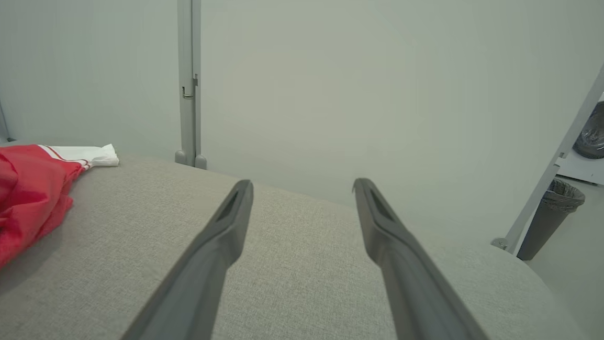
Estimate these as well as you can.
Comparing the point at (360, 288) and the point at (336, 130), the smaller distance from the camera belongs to the point at (360, 288).
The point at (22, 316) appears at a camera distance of 19.8 cm.
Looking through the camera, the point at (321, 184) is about 74.9 cm away.
